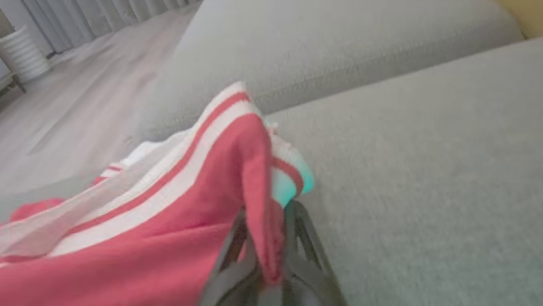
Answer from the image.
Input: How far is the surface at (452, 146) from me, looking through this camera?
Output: About 23.0cm from the camera.
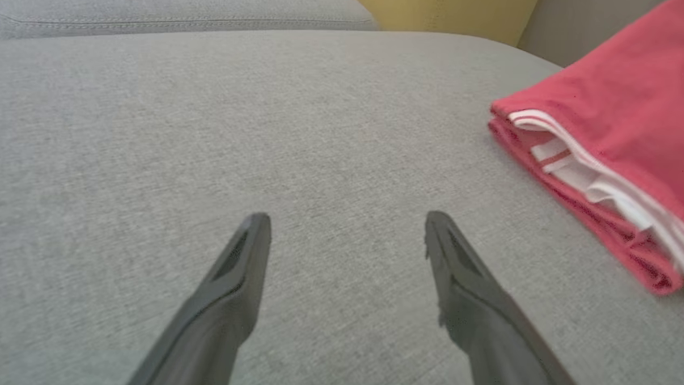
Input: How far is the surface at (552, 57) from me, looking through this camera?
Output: About 79.7cm from the camera.
